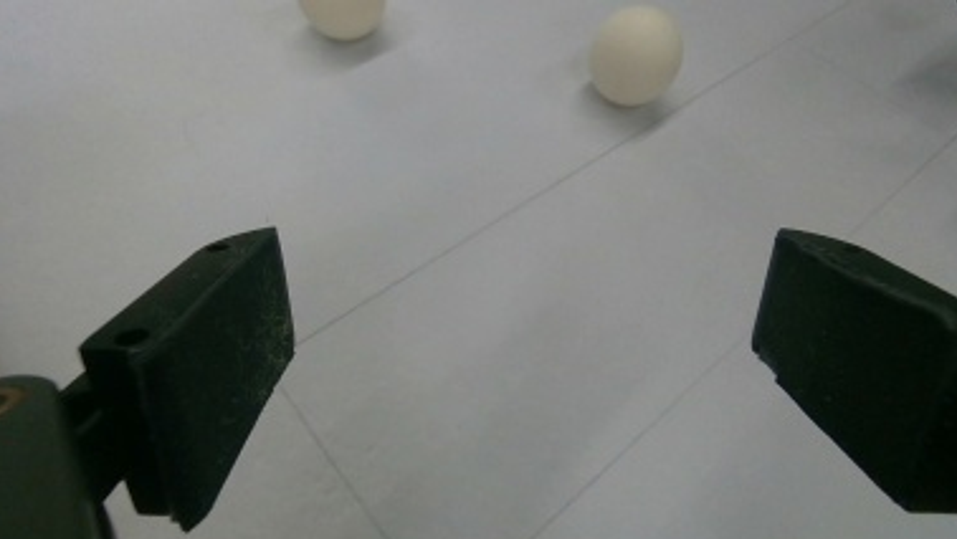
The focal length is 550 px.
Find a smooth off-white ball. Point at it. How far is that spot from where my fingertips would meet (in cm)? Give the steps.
Where the fingertips would meet: pixel (512, 280), depth ≈ 10.8 cm
Smooth off-white ball: pixel (636, 56), depth ≈ 22.3 cm
Forward = object depth − fingertip depth = 22.3 − 10.8 = 11.5 cm
Right of the fingertips ≈ 5.6 cm
Down from the fingertips ≈ -9.6 cm
Straight-line distance = √(forward² + right² + down²) = √(11.5² + 5.6² + (-9.6)²) = 16.0 cm
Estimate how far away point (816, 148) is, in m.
0.250
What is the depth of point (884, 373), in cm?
7.3
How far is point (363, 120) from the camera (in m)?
0.234
